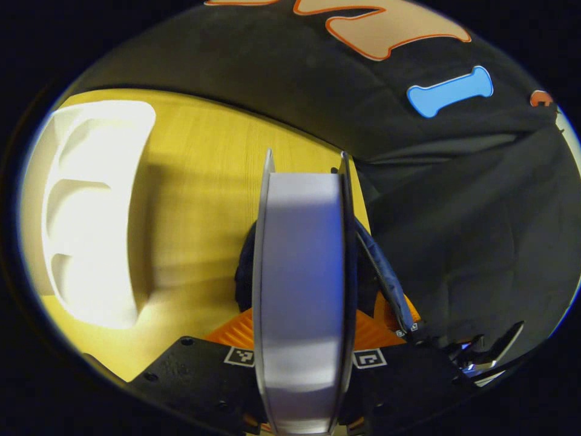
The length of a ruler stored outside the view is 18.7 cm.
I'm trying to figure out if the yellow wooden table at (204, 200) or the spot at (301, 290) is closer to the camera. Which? the spot at (301, 290)
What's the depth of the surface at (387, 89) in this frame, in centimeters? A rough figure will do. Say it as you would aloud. twenty-nine centimetres
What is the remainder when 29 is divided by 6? The remainder is 5.
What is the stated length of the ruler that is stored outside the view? 18.7 cm
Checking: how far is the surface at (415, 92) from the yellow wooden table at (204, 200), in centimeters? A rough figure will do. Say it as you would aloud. fifty-one centimetres
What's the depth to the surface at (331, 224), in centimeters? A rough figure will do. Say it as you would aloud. eight centimetres
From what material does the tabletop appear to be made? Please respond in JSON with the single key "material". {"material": "wood"}
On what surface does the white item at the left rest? A yellow wooden tabletop
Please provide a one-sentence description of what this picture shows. A gripper holds a pale object with a broad, flat face, with a white compartmented object to the left and dark fabric bearing colourful shapes beyond.
